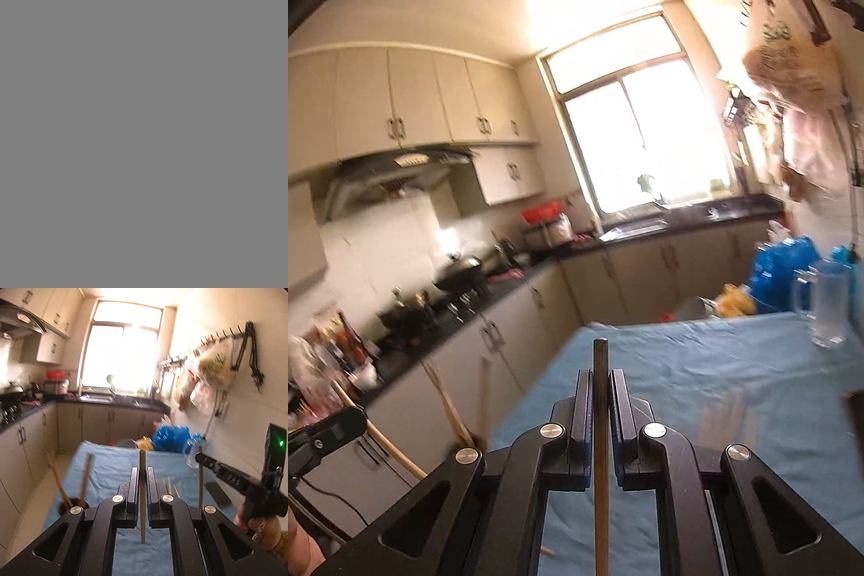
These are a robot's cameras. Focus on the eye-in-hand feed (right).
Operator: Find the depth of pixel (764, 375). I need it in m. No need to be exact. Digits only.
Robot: 0.37
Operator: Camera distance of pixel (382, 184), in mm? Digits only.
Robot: 1058
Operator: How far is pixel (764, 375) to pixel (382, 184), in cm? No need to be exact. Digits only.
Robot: 164
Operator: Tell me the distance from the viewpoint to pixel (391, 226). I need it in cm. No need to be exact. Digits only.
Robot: 134
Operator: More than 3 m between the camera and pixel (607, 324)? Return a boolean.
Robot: false
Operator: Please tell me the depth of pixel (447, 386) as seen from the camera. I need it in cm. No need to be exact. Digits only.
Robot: 100
